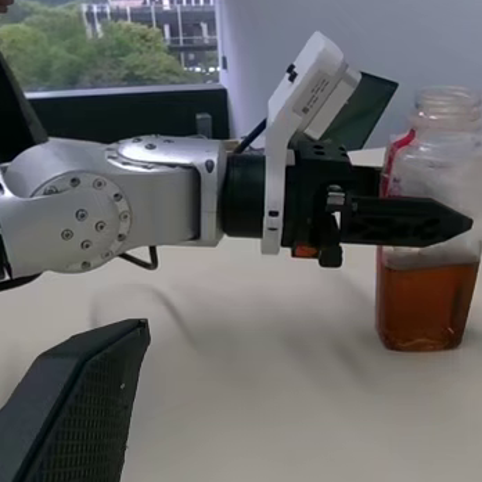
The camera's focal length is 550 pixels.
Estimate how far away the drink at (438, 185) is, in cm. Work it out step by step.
True span ≈ 16.6 cm
Edges: (423, 350), (447, 88)
Apparent span = √((447 − 423)² + (350 − 88)²) = 263 px
Depth = focal length × true span / apparent span = 550 × 16.6 / 263 = 34.7 cm
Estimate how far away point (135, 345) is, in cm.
9.6
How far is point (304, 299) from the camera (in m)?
0.431
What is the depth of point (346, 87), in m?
0.301
